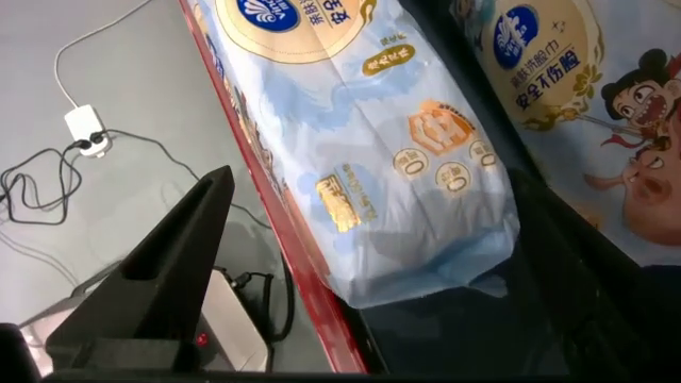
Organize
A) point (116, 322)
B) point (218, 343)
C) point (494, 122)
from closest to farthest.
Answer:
1. point (116, 322)
2. point (494, 122)
3. point (218, 343)

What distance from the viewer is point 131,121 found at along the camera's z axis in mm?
1139

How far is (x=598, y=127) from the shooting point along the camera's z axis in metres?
0.163

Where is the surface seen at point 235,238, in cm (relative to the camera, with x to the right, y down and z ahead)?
(-30.6, 13.8, 106.0)

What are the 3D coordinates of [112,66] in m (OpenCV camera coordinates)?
(-0.750, -0.422, 1.174)

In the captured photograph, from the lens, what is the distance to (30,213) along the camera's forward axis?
106.7 cm

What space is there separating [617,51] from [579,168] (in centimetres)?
5.7

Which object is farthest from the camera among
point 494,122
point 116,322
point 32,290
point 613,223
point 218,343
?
point 32,290

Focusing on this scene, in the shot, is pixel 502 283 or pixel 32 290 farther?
pixel 32 290

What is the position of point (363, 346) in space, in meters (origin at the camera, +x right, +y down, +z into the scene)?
(0.015, 0.089, 0.205)

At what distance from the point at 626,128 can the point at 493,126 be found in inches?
3.14

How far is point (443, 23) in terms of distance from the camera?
252 mm

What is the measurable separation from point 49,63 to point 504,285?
1.504 m

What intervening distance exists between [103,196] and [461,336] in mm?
1192

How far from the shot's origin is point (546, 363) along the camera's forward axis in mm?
188

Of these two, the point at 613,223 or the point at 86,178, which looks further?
the point at 86,178

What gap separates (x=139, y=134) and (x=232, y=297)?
63.7 centimetres

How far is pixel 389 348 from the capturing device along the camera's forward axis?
20.2 centimetres

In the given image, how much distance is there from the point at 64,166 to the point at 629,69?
1.363 meters

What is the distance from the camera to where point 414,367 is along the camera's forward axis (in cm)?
19.7

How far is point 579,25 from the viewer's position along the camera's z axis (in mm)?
157

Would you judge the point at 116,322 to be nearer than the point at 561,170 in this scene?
Yes

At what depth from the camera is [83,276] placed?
3.390 ft
